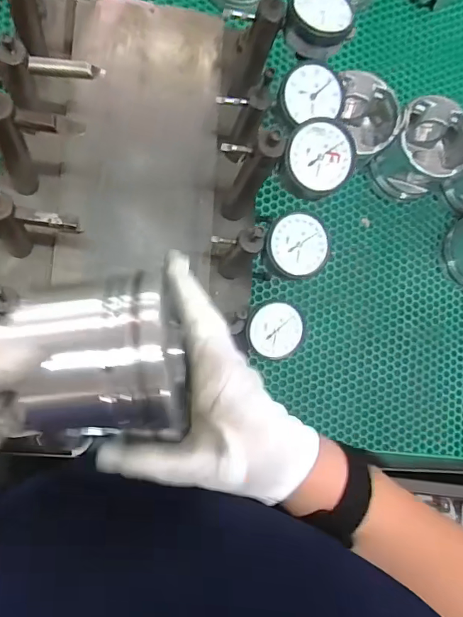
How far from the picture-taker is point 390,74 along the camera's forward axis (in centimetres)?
76.5

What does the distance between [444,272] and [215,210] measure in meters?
0.41

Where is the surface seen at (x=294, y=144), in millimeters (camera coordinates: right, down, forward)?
(43, -118, 365)

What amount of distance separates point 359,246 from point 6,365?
566 mm

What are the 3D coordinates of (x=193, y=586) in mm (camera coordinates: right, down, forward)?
(-18, 136, 192)

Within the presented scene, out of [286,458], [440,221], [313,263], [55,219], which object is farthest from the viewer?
[440,221]

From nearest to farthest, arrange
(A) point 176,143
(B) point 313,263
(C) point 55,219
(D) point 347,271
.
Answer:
(C) point 55,219 → (B) point 313,263 → (A) point 176,143 → (D) point 347,271

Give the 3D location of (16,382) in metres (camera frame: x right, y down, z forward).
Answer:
(-0.105, 0.036, 0.195)

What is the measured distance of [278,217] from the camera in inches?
15.32

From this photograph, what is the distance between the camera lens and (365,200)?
2.266ft

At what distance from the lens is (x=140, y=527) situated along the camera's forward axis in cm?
22.1

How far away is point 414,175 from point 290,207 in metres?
0.34

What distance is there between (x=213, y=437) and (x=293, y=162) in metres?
0.23

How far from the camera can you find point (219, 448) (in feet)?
0.78

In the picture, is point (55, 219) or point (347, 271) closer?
point (55, 219)

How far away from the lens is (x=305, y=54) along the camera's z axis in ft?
1.40

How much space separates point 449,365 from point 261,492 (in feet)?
1.76

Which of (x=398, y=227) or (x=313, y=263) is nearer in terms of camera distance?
(x=313, y=263)

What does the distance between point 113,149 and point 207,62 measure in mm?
135

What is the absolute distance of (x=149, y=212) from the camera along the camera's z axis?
17.33 inches

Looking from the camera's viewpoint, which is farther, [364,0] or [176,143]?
[364,0]

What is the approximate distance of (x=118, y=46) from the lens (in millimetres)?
470

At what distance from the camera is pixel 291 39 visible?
16.64 inches
